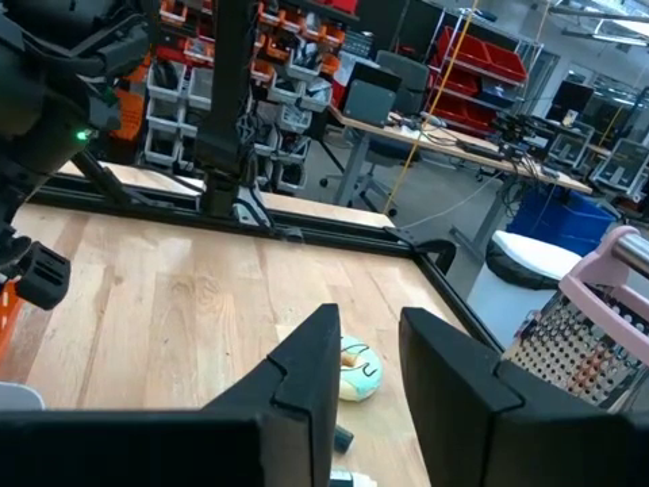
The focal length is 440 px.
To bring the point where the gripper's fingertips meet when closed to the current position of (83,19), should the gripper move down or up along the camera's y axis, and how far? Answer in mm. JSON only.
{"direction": "up", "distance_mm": 155}

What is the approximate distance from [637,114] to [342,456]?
5628 millimetres

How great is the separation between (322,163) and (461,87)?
2162 mm

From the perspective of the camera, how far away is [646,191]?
4764 millimetres

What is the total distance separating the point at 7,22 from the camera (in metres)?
0.223

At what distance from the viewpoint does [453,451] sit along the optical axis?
0.234 ft

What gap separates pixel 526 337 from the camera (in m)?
0.414

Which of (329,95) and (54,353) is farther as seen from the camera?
(329,95)

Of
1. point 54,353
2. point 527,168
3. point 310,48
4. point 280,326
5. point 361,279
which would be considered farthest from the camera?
point 527,168

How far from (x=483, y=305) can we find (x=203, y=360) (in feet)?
5.103

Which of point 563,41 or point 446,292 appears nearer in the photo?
point 446,292

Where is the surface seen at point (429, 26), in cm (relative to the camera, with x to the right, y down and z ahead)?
(113.5, -235.1, 471.1)

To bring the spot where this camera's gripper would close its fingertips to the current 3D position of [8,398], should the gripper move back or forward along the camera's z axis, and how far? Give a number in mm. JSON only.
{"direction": "forward", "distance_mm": 155}

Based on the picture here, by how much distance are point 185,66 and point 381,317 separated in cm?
201.4

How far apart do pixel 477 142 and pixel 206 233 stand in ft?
8.093

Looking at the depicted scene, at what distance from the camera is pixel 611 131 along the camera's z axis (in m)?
4.711

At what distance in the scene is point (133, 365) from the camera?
409 millimetres

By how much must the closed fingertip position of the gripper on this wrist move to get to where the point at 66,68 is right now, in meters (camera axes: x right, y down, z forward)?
(-0.159, -0.120, 0.140)

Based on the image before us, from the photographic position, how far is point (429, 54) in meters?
4.755

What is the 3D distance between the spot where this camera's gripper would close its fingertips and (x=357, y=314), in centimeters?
49.8

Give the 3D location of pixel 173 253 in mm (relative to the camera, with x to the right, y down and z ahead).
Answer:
(-203, 14, 588)

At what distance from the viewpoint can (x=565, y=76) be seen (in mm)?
4733

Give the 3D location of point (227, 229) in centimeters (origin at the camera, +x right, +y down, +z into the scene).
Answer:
(-15.0, -2.2, 68.0)

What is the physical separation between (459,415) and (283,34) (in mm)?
2220

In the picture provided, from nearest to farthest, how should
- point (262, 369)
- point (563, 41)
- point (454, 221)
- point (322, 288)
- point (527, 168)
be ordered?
1. point (262, 369)
2. point (322, 288)
3. point (527, 168)
4. point (454, 221)
5. point (563, 41)

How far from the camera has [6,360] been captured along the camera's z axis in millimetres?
372

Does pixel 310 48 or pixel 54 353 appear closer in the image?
pixel 54 353
